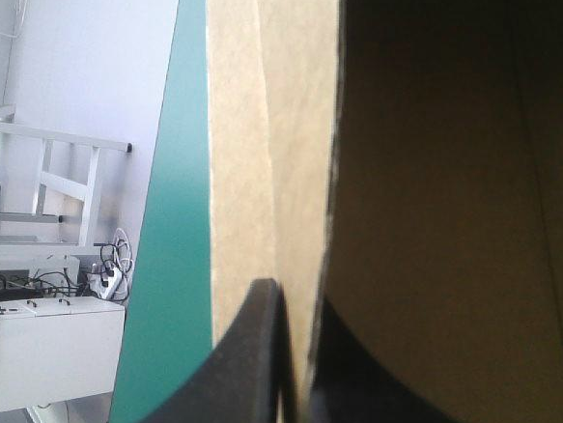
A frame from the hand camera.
If I'm looking through this camera, how far away is the spot at pixel (70, 95)? 2.74 m
What distance separates the spot at pixel (12, 22) from the camera? 3.51 m
Would you say the spot at pixel (305, 319) is behind the spot at pixel (28, 95), depth-wise, from the camera's view? Nope
What depth does the camera see the spot at pixel (71, 274) at? 2.39 m
Is the spot at pixel (95, 67) less than 5 m out from the lens? Yep
